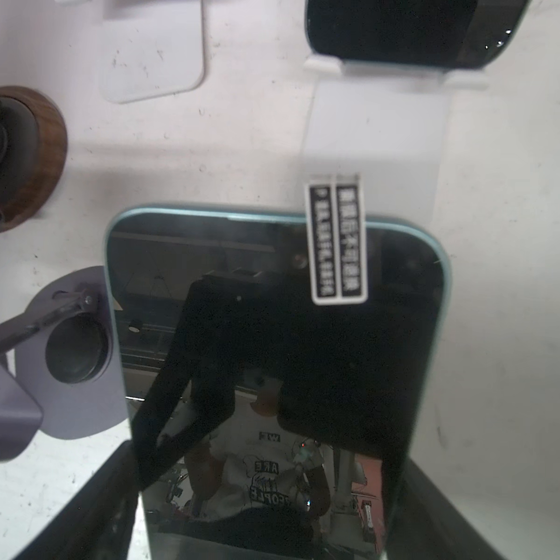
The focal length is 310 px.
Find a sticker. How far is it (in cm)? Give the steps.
Location: (334, 201)
Opposite edges: (333, 176), (340, 304)
Size in the image = sqrt((340 - 333)^2 + (304 - 176)^2) = 128 px
Real size: about 2.3 cm
Distance from the camera = focal length * real size / size in the image = 310 * 2.3 / 128 = 5.6 cm
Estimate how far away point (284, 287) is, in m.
0.07
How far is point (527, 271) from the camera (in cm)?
14.4
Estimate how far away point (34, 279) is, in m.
0.18
